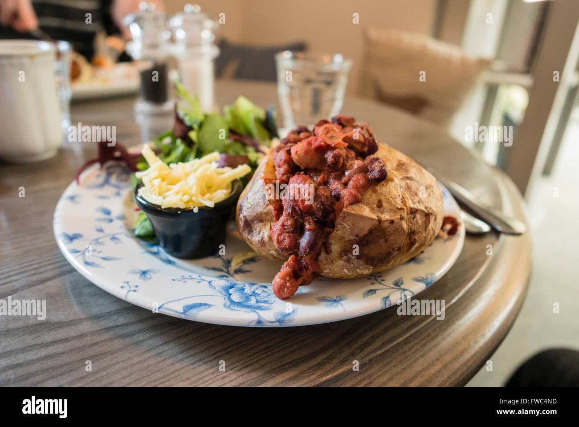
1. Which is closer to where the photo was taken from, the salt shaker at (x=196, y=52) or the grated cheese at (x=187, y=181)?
The grated cheese.
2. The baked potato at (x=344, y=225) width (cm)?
Approximately 9.2 centimetres.
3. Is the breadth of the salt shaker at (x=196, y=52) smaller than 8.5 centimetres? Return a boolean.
True
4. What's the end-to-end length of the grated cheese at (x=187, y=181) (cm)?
Approximately 7.4 centimetres.
